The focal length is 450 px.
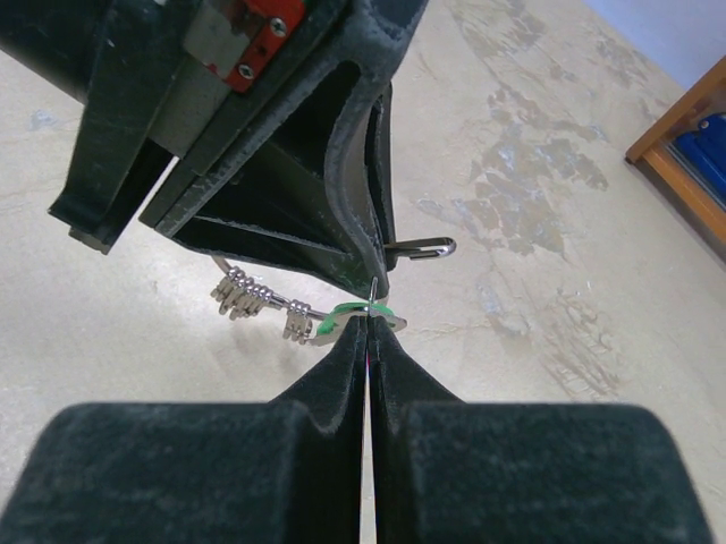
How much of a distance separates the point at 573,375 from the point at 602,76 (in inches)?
12.31

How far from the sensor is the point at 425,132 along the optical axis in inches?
14.14

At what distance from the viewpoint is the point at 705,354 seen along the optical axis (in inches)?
12.52

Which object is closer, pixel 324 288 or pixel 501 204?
pixel 324 288

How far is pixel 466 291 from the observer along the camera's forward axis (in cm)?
30.4

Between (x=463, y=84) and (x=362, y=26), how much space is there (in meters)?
0.364

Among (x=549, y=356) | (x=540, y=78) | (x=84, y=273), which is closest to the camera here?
(x=84, y=273)

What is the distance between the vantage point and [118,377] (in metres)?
0.243

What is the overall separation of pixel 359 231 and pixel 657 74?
0.483 metres

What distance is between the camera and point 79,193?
0.105 meters

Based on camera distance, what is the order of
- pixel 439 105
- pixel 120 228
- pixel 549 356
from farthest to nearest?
pixel 439 105, pixel 549 356, pixel 120 228

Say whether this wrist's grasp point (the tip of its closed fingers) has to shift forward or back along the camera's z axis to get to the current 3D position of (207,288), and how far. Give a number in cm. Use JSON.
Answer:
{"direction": "forward", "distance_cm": 12.3}

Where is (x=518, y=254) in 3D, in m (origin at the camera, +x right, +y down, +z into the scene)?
(0.108, -0.017, 0.325)

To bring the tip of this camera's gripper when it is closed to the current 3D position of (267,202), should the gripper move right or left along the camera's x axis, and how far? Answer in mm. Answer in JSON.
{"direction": "left", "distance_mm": 29}

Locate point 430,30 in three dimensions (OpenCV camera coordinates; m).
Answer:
(0.056, -0.232, 0.414)

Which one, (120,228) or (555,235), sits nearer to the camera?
(120,228)

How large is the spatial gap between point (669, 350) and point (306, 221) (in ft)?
0.986

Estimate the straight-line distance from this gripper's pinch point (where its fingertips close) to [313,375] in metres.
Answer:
0.057

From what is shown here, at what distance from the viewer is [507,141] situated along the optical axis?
0.371 metres

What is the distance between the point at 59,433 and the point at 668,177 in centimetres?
42.8

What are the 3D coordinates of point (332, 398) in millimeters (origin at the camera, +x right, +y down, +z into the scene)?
(-7, 22, 81)

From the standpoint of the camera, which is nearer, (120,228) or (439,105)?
(120,228)

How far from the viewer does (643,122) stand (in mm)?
415

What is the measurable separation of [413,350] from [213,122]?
0.723 ft

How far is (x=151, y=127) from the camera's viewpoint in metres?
0.082

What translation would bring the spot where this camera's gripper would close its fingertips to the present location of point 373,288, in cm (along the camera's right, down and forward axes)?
(0.2, -1.2, 1.0)

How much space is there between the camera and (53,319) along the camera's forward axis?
24.9 cm
